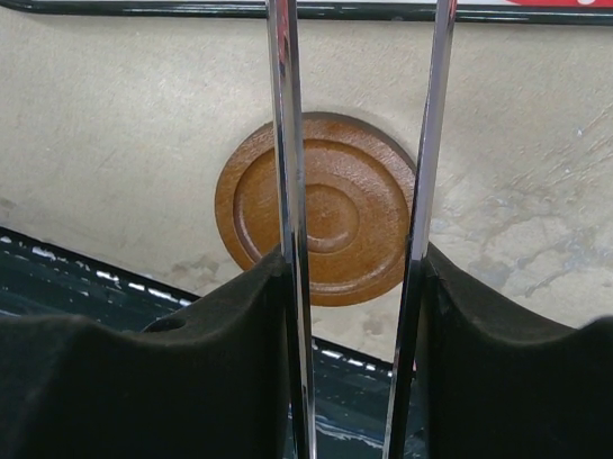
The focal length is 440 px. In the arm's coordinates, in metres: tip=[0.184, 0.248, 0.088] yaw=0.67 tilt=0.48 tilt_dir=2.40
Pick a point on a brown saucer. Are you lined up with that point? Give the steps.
Brown saucer: pixel (359, 172)
Going straight down, the gripper lands at: (367, 169)
Error right in the image ~ -0.004 m
Error up in the image ~ -0.002 m
Image right, in the arm's axes = (cos(yaw), sin(yaw)) = (cos(0.67), sin(0.67)) = (0.784, 0.621)
Image up, in the arm's axes = (-sin(yaw), cos(yaw)) = (-0.621, 0.784)
Move = error right * image right + error up * image up = -0.004 * (0.784, 0.621) + (-0.002) * (-0.621, 0.784) = (-0.002, -0.004) m
Goal = tip + move = (0.184, 0.248) + (-0.002, -0.004) = (0.182, 0.244) m
Distance to move = sqrt((-0.002)**2 + (-0.004)**2) = 0.004 m
Lined up (within 0.02 m)? 0.004 < 0.02, so yes
